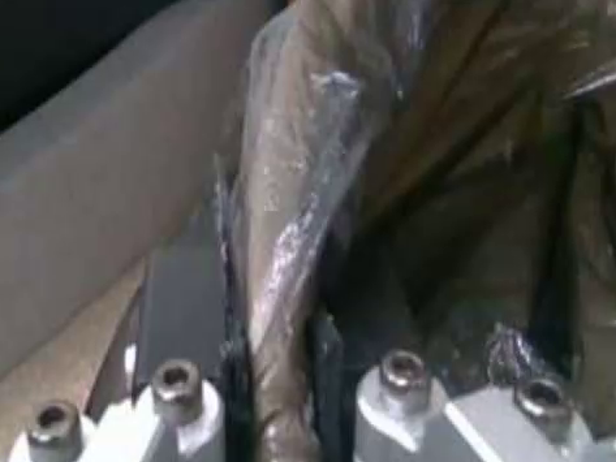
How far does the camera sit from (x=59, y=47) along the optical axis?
0.600m

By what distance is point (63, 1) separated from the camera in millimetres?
580

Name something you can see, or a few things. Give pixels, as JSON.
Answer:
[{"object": "dark bag", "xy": [489, 168]}]

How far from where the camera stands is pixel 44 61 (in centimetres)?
59.6

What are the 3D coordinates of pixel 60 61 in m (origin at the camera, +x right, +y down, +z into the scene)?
(-0.249, -0.129, 0.612)

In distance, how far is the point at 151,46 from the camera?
27.24 inches

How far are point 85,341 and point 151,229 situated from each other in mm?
142

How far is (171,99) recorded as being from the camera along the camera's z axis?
0.737 metres

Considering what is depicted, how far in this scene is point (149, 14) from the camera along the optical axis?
2.230 ft

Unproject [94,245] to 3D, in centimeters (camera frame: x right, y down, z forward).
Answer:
(-25.1, 1.3, 72.2)

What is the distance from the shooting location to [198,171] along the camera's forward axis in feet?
2.671

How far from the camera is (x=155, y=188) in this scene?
0.767 m
